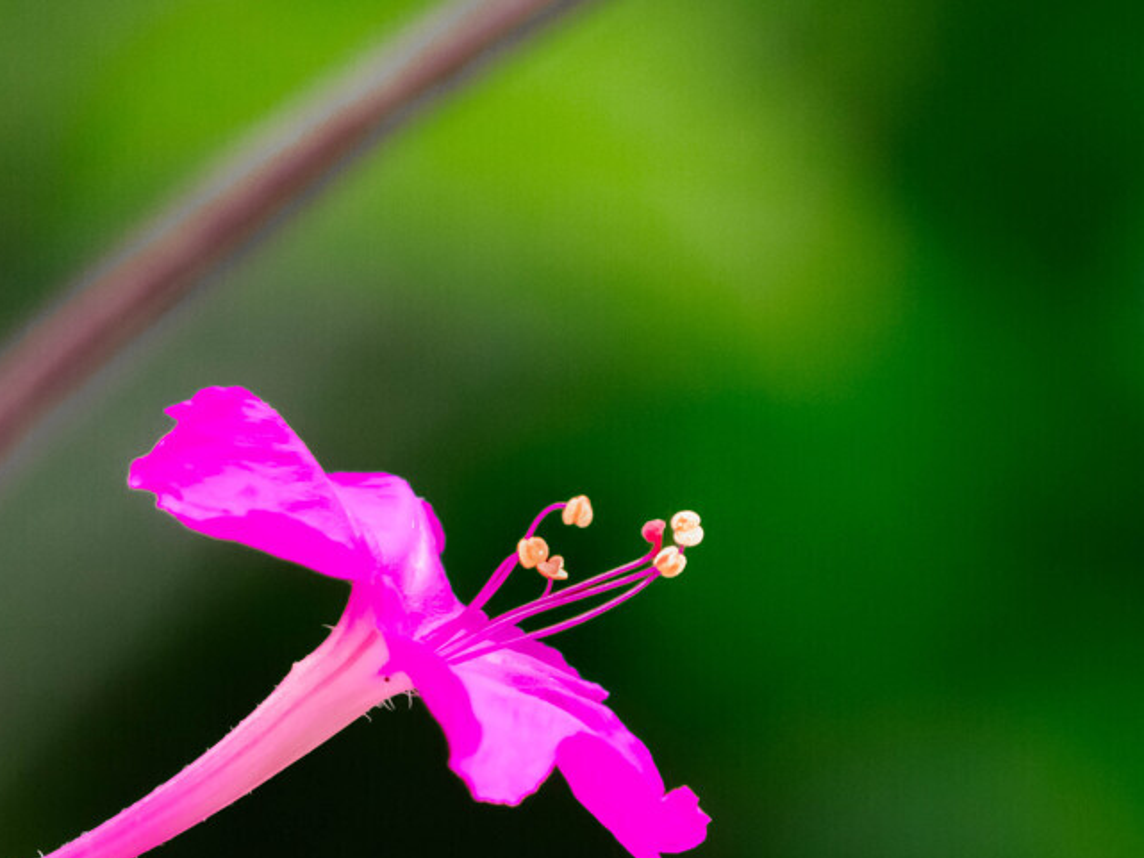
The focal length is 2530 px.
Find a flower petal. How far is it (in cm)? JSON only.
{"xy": [545, 735], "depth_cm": 10.6}
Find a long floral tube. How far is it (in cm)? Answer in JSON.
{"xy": [147, 819], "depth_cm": 11.2}
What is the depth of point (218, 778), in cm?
11.3
